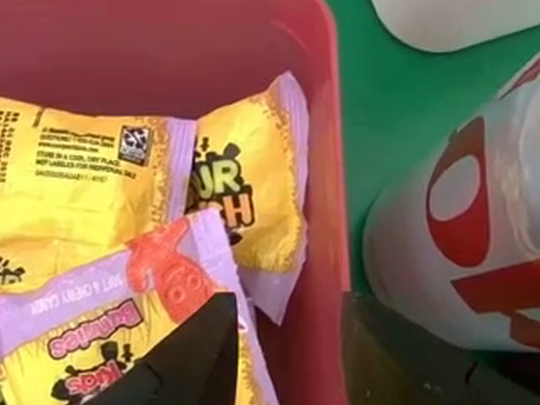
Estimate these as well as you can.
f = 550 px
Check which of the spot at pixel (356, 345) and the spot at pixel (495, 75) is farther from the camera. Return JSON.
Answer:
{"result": "spot at pixel (495, 75)"}
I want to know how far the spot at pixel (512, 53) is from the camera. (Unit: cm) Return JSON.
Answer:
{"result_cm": 23.4}
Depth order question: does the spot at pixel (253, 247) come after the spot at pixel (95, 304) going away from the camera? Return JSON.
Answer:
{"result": true}
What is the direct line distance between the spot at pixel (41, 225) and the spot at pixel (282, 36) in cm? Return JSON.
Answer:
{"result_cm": 8.9}
